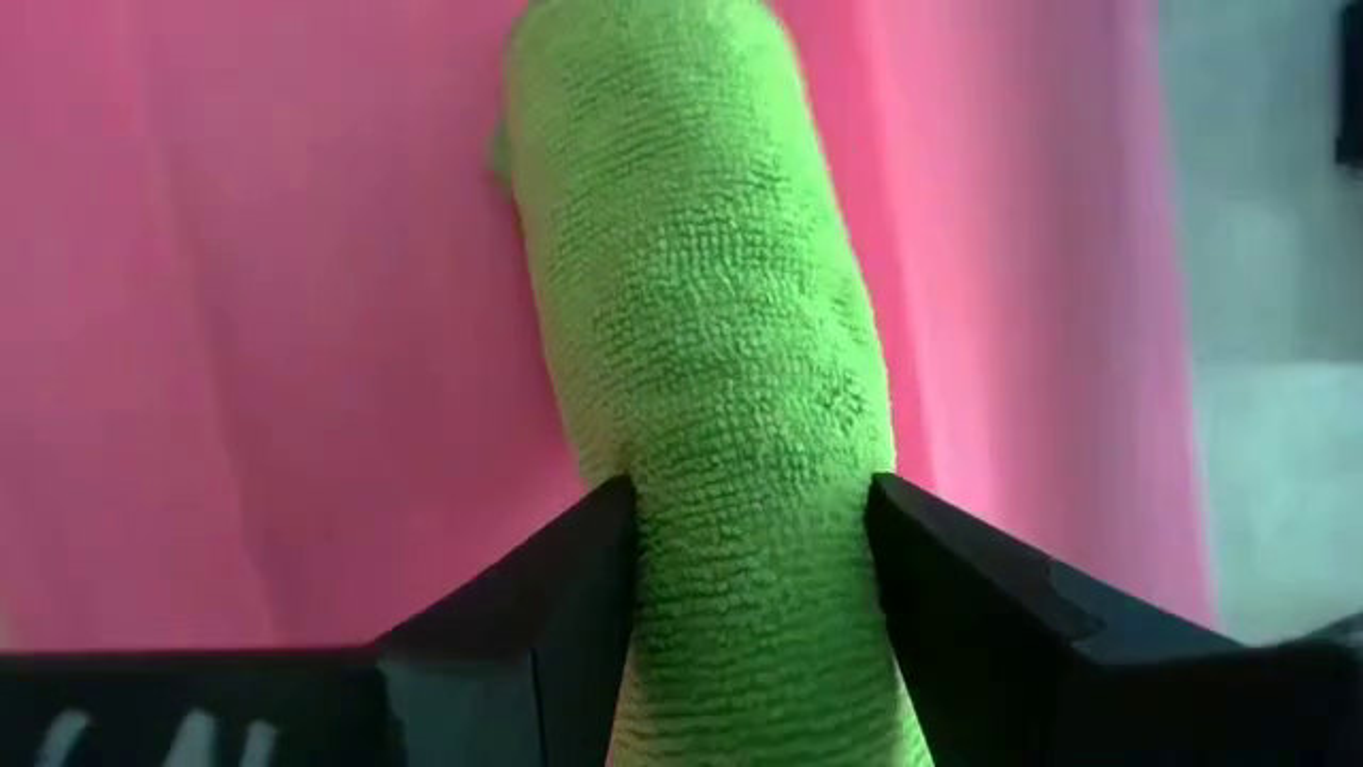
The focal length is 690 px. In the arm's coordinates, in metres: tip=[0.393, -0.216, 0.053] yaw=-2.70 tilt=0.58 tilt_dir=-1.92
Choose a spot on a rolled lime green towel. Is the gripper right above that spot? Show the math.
Rolled lime green towel: pixel (703, 365)
Where the gripper would land: (747, 502)
Offset right in the picture ~ -0.012 m
Offset up in the picture ~ 0.021 m
Picture right, in the arm's axes = (cos(yaw), sin(yaw)) = (cos(-2.70), sin(-2.70)) = (-0.904, -0.427)
Picture up, in the arm's axes = (-sin(yaw), cos(yaw)) = (0.427, -0.904)
Move = offset right * picture right + offset up * picture up = -0.012 * (-0.904, -0.427) + 0.021 * (0.427, -0.904) = (0.020, -0.014) m
Target = tip + move = (0.393, -0.216) + (0.020, -0.014) = (0.413, -0.230) m
Distance to move = sqrt(0.020**2 + (-0.014)**2) = 0.024 m
Lined up (within 0.02 m)? 0.024 >= 0.02, so no
